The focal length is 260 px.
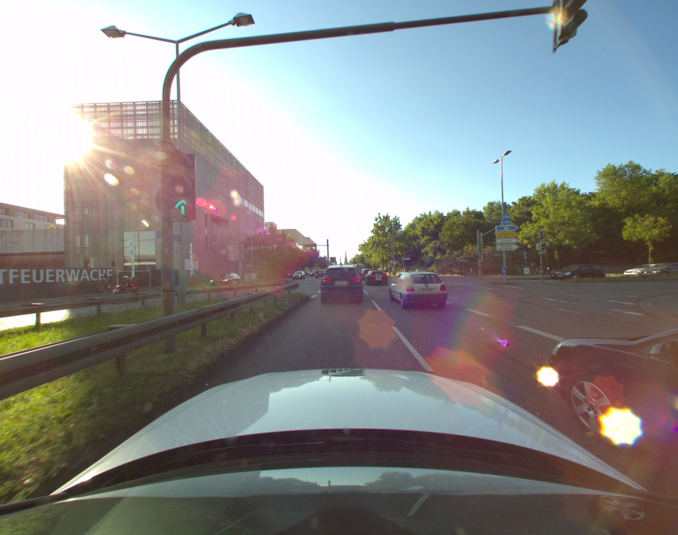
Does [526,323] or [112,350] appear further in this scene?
[526,323]

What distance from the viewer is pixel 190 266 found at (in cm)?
3398

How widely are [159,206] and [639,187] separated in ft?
196

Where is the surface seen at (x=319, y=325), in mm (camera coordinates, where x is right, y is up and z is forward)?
(-553, -1643, 7541)

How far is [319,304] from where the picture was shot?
11706mm

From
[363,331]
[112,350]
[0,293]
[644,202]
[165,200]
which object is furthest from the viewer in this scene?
[644,202]

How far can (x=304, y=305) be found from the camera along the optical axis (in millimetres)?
11781

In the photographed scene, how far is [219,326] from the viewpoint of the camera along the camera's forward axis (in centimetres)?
622

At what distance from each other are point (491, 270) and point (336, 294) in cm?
3792

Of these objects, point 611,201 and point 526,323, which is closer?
point 526,323

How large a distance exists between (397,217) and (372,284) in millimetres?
30182

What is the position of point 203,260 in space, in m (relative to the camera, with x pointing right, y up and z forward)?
(-22.79, 1.20, 44.53)

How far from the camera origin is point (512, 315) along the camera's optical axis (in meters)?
8.39

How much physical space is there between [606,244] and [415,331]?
51.1m

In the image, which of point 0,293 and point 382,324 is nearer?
point 382,324

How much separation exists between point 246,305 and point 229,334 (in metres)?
1.33

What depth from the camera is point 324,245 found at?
41.4 metres

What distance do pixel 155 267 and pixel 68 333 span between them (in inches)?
1544

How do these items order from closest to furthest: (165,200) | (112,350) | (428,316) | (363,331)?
(112,350) → (165,200) → (363,331) → (428,316)

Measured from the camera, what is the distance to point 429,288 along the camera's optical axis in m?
9.34

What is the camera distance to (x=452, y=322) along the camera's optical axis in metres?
7.48

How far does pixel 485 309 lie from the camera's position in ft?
31.2

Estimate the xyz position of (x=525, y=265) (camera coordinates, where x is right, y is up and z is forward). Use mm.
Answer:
(29724, 335, 41993)
